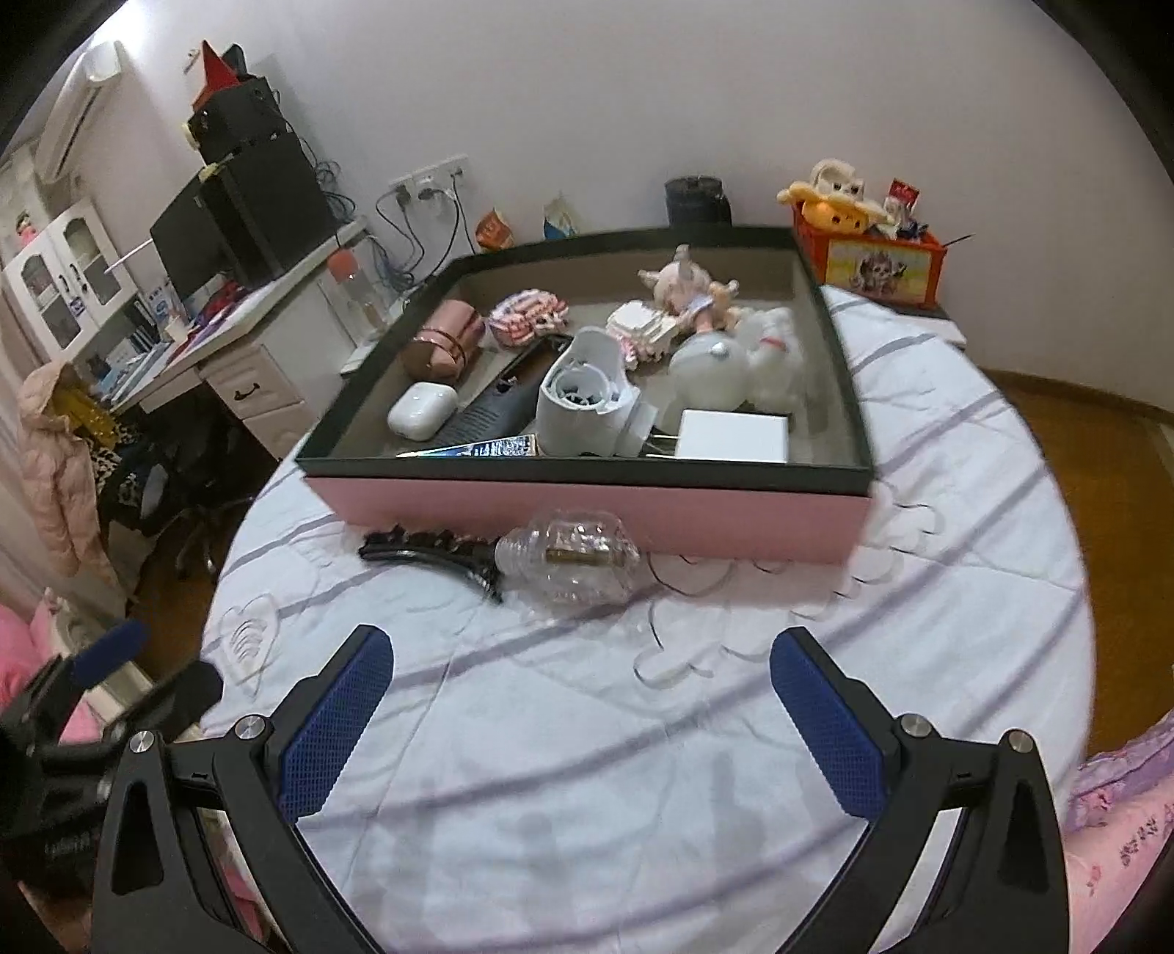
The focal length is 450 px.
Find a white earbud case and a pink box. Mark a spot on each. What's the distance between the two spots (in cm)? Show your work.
White earbud case: at (423, 412), depth ~ 26.9 cm
Pink box: at (588, 500), depth ~ 17.6 cm
Gap across the image ~ 11.6 cm
Depth gap = 26.9 - 17.6 = 9.3 cm
Straight-line distance = sqrt(gap across the image**2 + depth gap**2) = sqrt(11.6**2 + 9.3**2) = 14.9 cm
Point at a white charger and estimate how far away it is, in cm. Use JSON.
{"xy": [734, 437], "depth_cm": 19.2}
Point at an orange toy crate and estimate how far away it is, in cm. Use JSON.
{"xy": [870, 261], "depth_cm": 69.1}
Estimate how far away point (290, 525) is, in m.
0.27
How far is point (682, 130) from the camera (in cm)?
74.4
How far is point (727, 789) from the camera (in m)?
0.13
